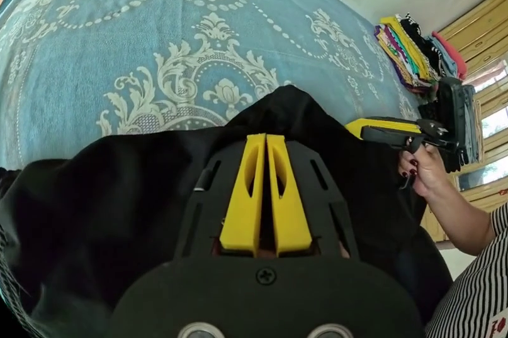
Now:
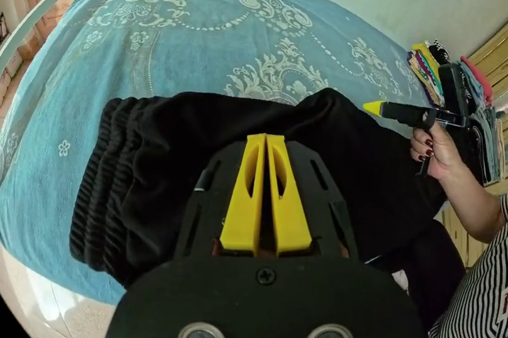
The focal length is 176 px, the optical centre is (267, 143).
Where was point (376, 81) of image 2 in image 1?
[344, 63]
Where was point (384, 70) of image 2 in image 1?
[352, 47]
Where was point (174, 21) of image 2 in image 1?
[57, 23]
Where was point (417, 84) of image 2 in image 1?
[387, 62]
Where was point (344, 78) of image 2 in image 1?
[300, 64]
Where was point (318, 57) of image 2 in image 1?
[263, 37]
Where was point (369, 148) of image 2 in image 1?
[342, 172]
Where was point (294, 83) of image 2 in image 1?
[218, 85]
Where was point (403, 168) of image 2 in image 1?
[385, 183]
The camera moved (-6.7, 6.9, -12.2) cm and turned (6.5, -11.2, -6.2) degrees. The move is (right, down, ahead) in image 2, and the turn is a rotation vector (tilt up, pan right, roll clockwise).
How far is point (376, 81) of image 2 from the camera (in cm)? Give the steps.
In image 1: (344, 63)
Lens distortion: too large to triangulate
Depth by eye ≈ 49.6 cm
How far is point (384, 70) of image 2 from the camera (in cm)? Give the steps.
In image 1: (352, 47)
Lens distortion: too large to triangulate
Depth by eye ≈ 57.0 cm
